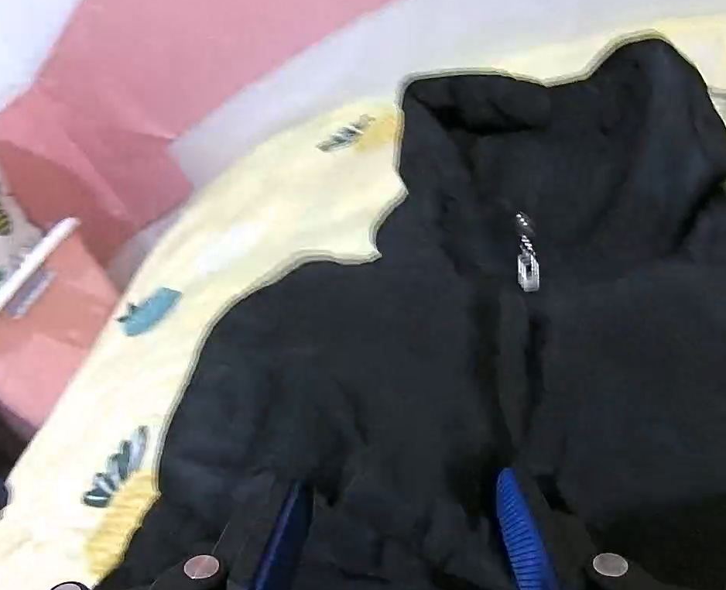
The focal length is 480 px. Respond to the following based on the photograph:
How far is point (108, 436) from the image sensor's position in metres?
0.45

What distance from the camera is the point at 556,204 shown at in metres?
0.26

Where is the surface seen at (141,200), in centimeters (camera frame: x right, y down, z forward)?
(-62.5, -28.1, 123.0)

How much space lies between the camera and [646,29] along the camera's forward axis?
0.48m

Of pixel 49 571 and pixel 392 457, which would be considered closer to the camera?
pixel 392 457

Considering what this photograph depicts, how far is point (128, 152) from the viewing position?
3.618 feet

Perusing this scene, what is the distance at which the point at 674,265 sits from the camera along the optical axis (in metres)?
0.18

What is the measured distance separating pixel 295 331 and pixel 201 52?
0.79 metres

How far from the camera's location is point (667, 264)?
18.6cm

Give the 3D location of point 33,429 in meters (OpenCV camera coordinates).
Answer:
(-0.622, 0.224, 0.709)

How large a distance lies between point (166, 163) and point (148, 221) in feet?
0.86

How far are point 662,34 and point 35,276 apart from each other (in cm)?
106.4

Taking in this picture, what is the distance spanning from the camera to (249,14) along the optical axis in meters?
0.72

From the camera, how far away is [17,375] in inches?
26.78

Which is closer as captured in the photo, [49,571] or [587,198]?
[587,198]

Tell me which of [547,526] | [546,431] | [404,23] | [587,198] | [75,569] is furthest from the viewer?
[404,23]

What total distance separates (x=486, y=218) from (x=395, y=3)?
1.707 feet

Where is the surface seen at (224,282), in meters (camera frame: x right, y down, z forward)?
(-0.172, -0.018, 0.577)

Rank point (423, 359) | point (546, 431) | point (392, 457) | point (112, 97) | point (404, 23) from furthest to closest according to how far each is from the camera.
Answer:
point (112, 97)
point (404, 23)
point (423, 359)
point (392, 457)
point (546, 431)

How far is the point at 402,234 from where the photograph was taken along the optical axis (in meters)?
0.34

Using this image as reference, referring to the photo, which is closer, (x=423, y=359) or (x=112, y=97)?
(x=423, y=359)

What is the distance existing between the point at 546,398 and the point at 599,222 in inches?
4.97

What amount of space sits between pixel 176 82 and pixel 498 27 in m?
0.66
